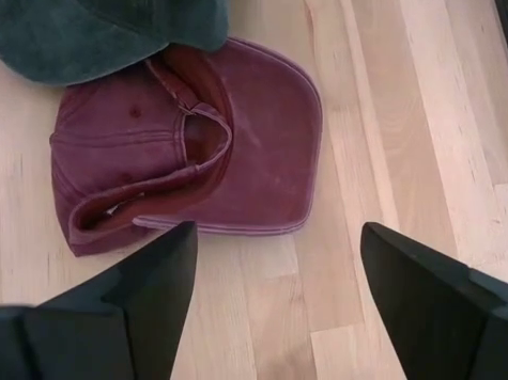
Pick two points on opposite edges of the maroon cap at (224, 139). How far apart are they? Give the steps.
Actual size ≈ 21.5 cm
Endpoints: (51, 158), (320, 129)
Size in the image = √((320 - 51)² + (158 - 129)²) = 271 px
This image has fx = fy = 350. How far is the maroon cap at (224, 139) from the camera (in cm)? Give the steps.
Depth = focal length · actual size / size in the image = 350 · 21.5 / 271 = 27.8 cm
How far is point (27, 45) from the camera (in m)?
0.260
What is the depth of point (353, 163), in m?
0.308
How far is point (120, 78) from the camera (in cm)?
29.0
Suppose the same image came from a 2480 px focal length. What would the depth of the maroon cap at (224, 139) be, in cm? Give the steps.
Depth = focal length · actual size / size in the image = 2480 · 21.5 / 271 = 196.8 cm
